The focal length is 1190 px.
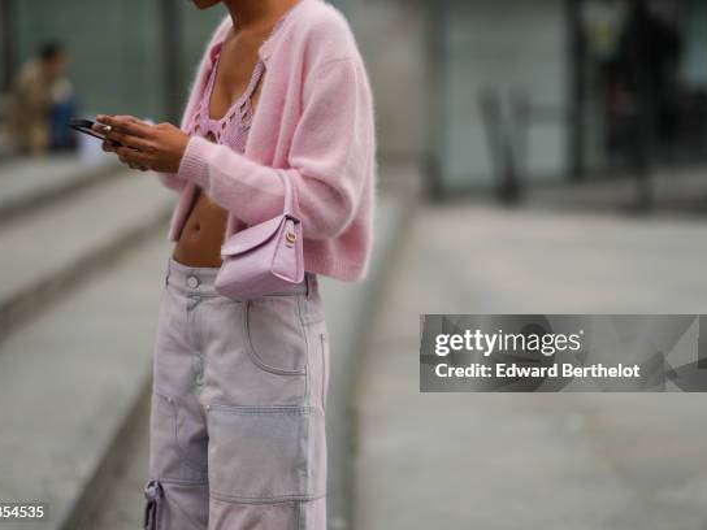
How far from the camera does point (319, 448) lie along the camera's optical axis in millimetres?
2261

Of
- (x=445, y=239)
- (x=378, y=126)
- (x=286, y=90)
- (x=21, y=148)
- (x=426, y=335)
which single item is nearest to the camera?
(x=286, y=90)

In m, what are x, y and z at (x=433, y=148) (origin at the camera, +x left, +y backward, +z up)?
(-1.11, -16.46, 1.61)

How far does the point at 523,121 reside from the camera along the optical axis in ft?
51.4

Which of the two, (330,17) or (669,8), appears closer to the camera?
(330,17)

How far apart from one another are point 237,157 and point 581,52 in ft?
50.6

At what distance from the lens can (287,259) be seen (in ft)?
6.77

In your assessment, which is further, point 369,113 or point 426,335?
point 426,335

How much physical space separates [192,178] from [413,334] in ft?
18.8

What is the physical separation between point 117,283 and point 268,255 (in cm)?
496

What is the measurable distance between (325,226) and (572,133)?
47.5 ft

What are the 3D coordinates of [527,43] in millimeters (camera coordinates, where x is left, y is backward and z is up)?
(-2438, -16714, 3114)

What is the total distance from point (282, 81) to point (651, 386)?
10.9 feet

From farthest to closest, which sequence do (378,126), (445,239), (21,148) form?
(378,126) → (445,239) → (21,148)

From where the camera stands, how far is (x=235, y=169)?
6.90ft

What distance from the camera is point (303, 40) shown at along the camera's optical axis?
7.03ft

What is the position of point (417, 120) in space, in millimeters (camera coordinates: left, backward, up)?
(-857, -15840, 1931)

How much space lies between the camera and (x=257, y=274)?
6.71 ft

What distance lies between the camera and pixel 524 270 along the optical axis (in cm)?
1001

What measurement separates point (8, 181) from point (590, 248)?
18.0 ft

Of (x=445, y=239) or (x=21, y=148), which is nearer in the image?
(x=21, y=148)

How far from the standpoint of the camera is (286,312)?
2.22 metres

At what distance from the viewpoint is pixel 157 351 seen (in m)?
2.34
